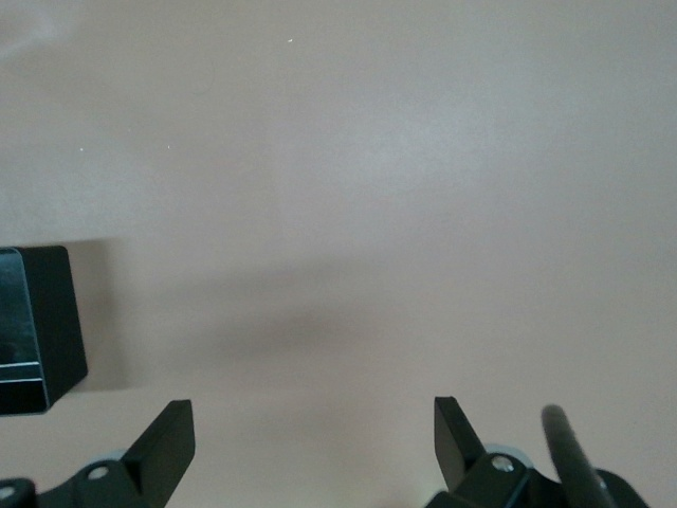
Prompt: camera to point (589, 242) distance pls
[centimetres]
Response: Around 61.0 centimetres

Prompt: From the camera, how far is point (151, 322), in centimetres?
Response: Around 65.7 centimetres

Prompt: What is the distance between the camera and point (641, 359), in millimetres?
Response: Around 631 millimetres

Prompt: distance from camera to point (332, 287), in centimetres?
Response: Around 63.6 centimetres

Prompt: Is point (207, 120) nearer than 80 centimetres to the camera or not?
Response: Yes

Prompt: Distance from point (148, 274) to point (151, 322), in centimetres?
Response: Around 7.8 centimetres

